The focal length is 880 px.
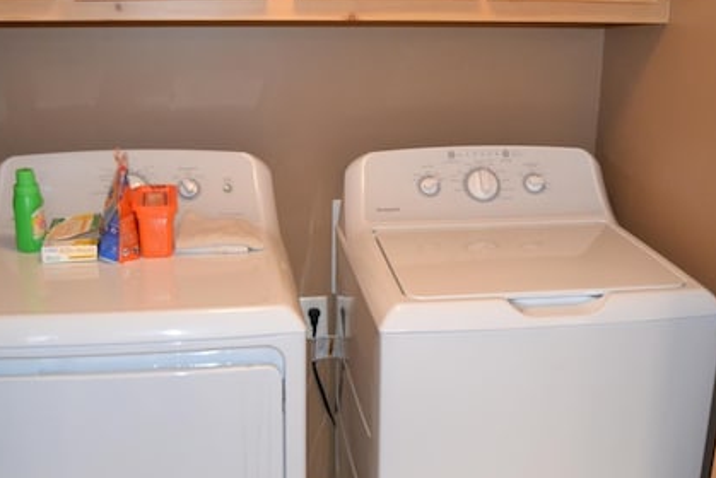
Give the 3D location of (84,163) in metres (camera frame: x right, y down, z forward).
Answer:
(-0.58, -0.16, 1.88)

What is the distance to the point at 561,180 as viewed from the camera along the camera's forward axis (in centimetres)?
199

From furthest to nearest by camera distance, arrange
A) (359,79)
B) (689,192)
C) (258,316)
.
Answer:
1. (359,79)
2. (689,192)
3. (258,316)

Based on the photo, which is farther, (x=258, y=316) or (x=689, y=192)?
(x=689, y=192)

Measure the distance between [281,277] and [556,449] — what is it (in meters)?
0.58

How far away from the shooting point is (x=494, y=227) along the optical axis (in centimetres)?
191

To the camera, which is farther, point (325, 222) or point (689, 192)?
point (325, 222)

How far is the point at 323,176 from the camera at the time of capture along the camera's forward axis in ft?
7.02

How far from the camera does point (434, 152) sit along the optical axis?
1.96 m

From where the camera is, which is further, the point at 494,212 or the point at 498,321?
the point at 494,212

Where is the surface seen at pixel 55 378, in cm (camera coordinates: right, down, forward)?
(-48, 22, 139)

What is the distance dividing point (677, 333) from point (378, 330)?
1.74 feet

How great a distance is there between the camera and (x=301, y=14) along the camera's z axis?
1688 mm

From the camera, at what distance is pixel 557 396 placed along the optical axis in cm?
151

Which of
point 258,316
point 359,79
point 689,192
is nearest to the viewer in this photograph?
point 258,316

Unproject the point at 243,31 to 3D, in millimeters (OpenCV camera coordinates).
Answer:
(-263, -476, 2024)

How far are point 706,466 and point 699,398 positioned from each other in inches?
9.9

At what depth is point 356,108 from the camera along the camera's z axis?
6.94 ft

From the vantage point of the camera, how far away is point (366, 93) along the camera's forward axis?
6.92 ft

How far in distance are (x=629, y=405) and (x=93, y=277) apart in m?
0.99

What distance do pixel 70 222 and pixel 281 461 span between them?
661 mm

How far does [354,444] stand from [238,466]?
0.48m

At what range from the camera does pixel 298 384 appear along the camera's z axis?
1.48 m
